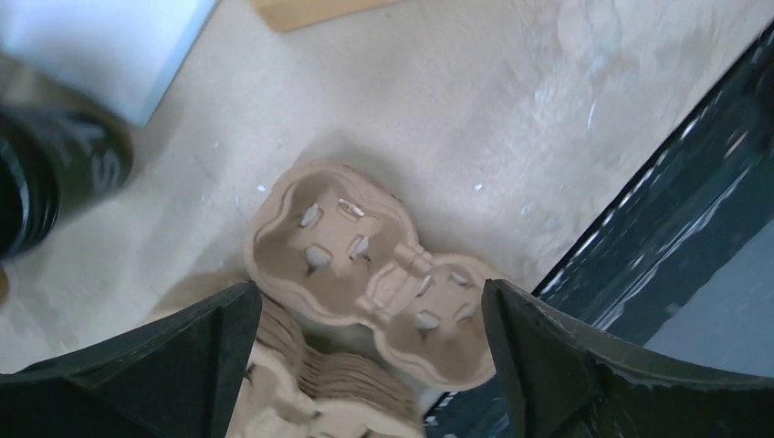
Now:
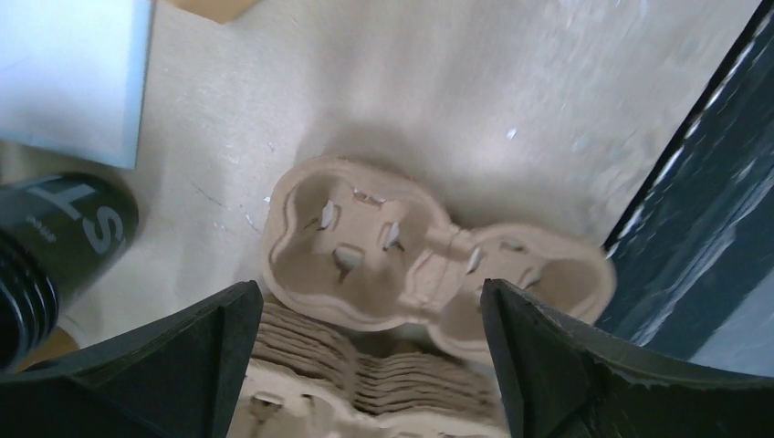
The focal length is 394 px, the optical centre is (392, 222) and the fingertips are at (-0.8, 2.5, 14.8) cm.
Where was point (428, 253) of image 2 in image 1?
[393, 264]
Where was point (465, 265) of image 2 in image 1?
[418, 287]
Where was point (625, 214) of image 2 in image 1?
[549, 275]
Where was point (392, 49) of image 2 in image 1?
[404, 95]
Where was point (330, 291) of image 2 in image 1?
[298, 280]
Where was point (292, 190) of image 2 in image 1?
[295, 181]
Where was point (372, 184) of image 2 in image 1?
[365, 195]
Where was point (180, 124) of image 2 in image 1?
[204, 101]
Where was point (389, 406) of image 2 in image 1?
[328, 393]
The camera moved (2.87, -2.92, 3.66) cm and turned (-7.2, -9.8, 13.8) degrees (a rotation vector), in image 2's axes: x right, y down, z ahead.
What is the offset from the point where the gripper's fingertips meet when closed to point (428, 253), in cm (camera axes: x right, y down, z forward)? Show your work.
In image 1: (393, 264)
Lens distortion: small
Without the rotation = (393, 264) rotated by (7.2, 9.8, -13.8) degrees = (465, 205)
Disparity in y = 205 − 253 = -48 px
Pixels from centre = 205 − 222 = -17 px
Depth = (focal length × move down − pixels from centre × move ahead) ÷ disparity = (394 × (-2.92) − (-17) × 3.66) ÷ (-48) = (-1150.48 − (-62.22)) ÷ (-48) = -1088.26 ÷ (-48) = 22.7 cm
Right of the camera = (x − centre x) × depth ÷ focal length = (428 − 392) × 22.7 ÷ 394 = 2.1 cm
Down from the camera = (y − centre y) × depth ÷ focal length = (253 − 222) × 22.7 ÷ 394 = 1.8 cm
Offset = (right, down, depth) − fingertips = (2.1, 1.8, 22.7) − (-0.8, 2.5, 14.8) = (2.9, -0.7, 7.9) cm
Is that point where the fingertips would close? no
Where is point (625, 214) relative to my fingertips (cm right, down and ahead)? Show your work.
In image 1: (549, 275)
Lens distortion: small
Without the rotation = (549, 275) rotated by (7.2, 9.8, -13.8) degrees = (635, 177)
Disparity in y = 177 − 214 = -37 px
Pixels from centre = 177 − 222 = -45 px
Depth = (focal length × move down − pixels from centre × move ahead) ÷ disparity = (394 × (-2.92) − (-45) × 3.66) ÷ (-37) = (-1150.48 − (-164.7)) ÷ (-37) = -985.78 ÷ (-37) = 26.6 cm
Right of the camera ≈ 15.9 cm
Down from the camera ≈ -0.5 cm
Offset = (right, down, depth) − fingertips = (15.9, -0.5, 26.6) − (-0.8, 2.5, 14.8) = (16.7, -3.0, 11.8) cm
Is that point where the fingertips would close? no
